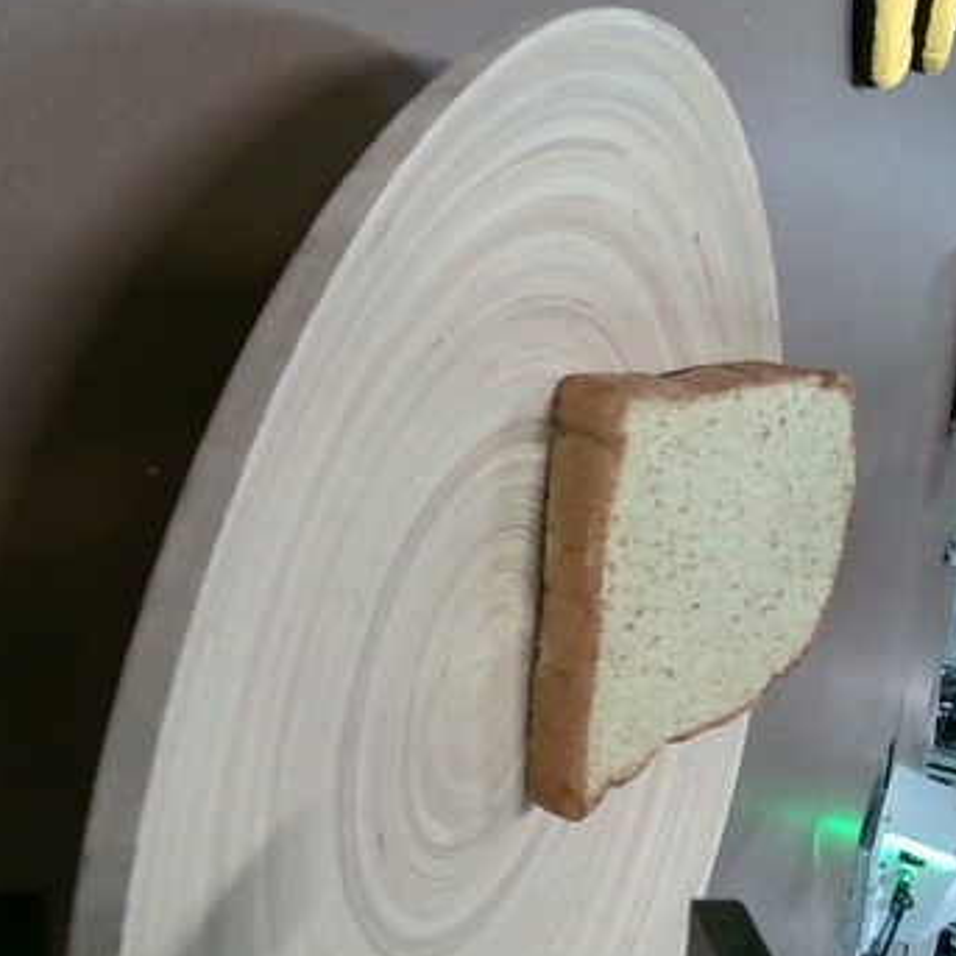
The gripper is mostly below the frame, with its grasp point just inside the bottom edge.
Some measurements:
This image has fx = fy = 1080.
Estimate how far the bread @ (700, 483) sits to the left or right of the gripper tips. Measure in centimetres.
Right by 7.9 cm.

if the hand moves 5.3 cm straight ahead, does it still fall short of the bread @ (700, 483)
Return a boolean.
True

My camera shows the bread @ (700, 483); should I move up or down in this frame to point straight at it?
Up.

